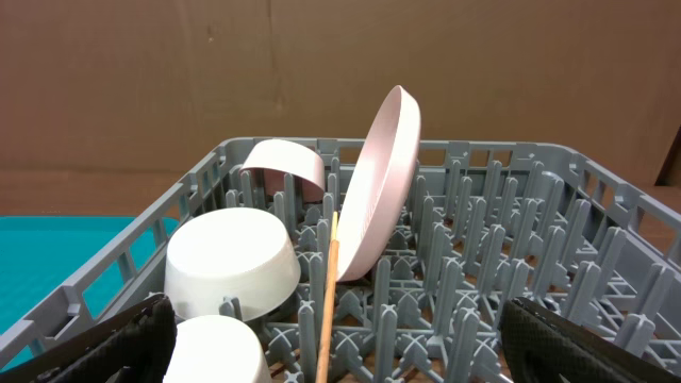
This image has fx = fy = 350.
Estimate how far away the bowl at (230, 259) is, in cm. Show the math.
True size ≈ 10.6 cm
Opposite edges: (166, 263), (298, 263)
Size in the image = 298 - 166 = 132 px
Distance = focal length * true size / size in the image = 350 * 10.6 / 132 = 28.1 cm
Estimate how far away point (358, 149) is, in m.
0.53
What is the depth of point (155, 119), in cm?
62.0
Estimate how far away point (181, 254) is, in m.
0.27
